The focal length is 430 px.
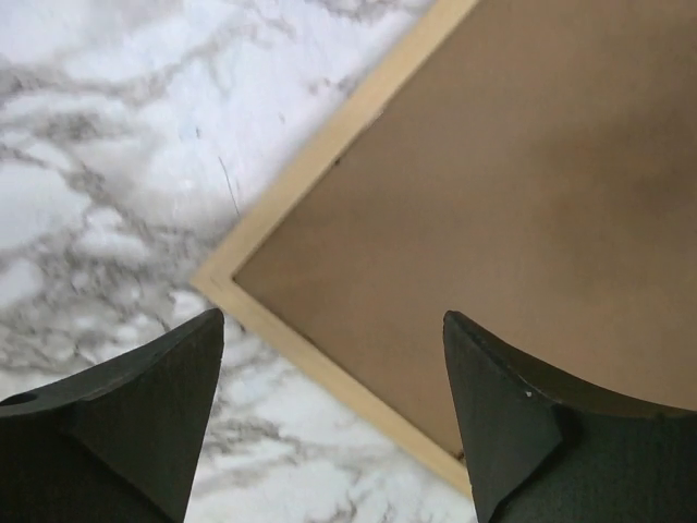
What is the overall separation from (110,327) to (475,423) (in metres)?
0.206

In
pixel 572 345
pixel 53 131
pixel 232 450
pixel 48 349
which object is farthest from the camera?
pixel 572 345

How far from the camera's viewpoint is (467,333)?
4.75 inches

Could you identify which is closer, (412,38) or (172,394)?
(172,394)

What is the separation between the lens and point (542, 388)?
0.081 metres

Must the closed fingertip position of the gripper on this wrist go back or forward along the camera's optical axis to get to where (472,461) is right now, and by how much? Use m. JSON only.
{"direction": "back", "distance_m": 0.033}

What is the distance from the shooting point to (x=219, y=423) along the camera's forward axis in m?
0.255

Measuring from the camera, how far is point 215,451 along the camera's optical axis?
25.8 cm

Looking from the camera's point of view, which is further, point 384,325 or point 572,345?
point 572,345

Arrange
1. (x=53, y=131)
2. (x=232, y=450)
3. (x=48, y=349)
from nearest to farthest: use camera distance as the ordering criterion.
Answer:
(x=53, y=131), (x=48, y=349), (x=232, y=450)

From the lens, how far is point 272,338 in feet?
0.818

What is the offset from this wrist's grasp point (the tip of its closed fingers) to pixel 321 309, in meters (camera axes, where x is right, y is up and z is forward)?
(-0.011, -0.007, 0.101)

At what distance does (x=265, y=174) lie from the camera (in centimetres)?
23.0

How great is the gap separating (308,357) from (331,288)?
1.76 inches

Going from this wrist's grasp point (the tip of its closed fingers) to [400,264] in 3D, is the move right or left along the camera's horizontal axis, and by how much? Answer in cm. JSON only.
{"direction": "right", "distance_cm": 3.5}

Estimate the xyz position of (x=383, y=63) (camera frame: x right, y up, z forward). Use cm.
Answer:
(1.7, 10.9, 22.8)

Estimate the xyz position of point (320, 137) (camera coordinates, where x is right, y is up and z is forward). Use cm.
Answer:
(-1.7, 7.0, 23.1)

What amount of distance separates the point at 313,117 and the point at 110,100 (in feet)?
0.333

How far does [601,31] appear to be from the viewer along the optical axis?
244 millimetres

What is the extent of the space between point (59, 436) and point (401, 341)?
0.696 ft

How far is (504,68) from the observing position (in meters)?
0.239

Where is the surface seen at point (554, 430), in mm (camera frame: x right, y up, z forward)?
(33, -27, 69)

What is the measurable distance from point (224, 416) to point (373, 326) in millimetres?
104

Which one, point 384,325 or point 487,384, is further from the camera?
point 384,325

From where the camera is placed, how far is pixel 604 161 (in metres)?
0.260

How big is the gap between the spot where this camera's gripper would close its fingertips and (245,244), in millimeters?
106

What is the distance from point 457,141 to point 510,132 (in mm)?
32
